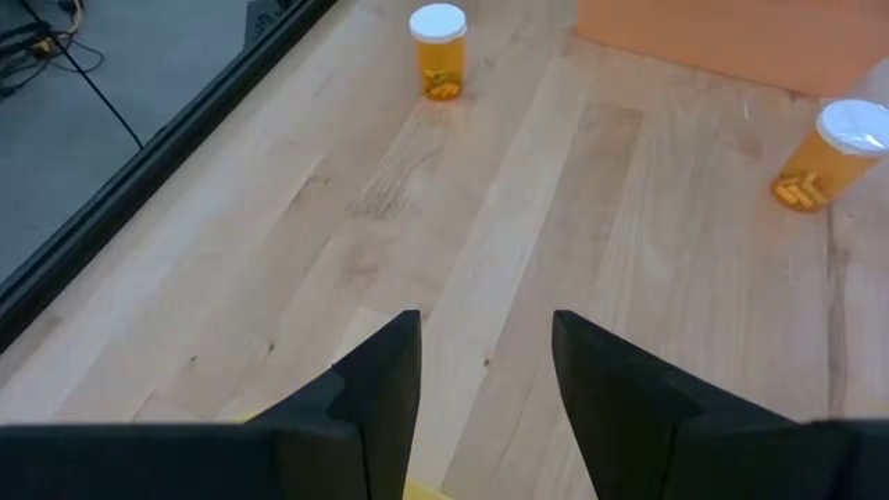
How far forward until the jaws are level with the white cap at pixel 449,29?
A. 74.8 centimetres
B. 119.9 centimetres
C. 29.1 centimetres
D. 46.6 centimetres
C
In the gripper's own coordinates, how far up or down is the white cap at pixel 449,29 from its approach axis?
A. 10.0 centimetres up
B. 10.0 centimetres down
A
Exercise: find the lateral displacement from the fingertips to the white cap at pixel 449,29. Report lengths in cm.
1.0 centimetres left
